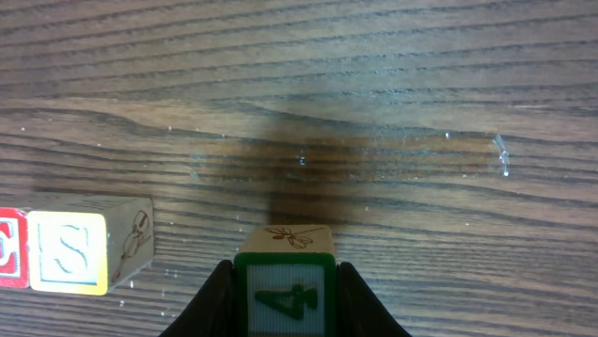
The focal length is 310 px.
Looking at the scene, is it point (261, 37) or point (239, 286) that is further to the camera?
point (261, 37)

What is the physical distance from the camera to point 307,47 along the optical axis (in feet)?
0.410

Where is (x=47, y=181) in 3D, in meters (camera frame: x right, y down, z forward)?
(-0.118, 0.006, 0.140)

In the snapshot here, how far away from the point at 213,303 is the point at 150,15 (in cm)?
12.3

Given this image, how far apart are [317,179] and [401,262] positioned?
5.0 cm

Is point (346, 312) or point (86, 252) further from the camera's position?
point (86, 252)

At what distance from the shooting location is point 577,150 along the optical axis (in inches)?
4.70

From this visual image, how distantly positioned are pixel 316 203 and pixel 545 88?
0.331ft

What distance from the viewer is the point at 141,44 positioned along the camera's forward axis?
0.429 ft

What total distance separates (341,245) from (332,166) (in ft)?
0.112

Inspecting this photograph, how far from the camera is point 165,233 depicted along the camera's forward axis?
0.137 meters

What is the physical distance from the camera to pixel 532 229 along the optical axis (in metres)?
0.124

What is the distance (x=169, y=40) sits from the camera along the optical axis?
0.425 ft

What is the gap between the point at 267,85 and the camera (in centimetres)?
12.8

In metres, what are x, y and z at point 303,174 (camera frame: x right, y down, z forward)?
(0.002, 0.003, 0.130)

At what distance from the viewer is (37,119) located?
138 mm

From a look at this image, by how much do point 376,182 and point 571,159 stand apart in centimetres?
7.6

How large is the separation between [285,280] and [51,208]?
0.315 ft

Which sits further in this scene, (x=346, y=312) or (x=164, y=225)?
(x=164, y=225)

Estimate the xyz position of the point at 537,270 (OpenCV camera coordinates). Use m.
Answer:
(0.098, 0.042, 0.125)

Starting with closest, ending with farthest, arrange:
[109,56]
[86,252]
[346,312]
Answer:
[346,312] < [86,252] < [109,56]

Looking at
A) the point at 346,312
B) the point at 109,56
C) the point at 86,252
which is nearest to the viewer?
the point at 346,312

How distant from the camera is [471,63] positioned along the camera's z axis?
0.394 ft
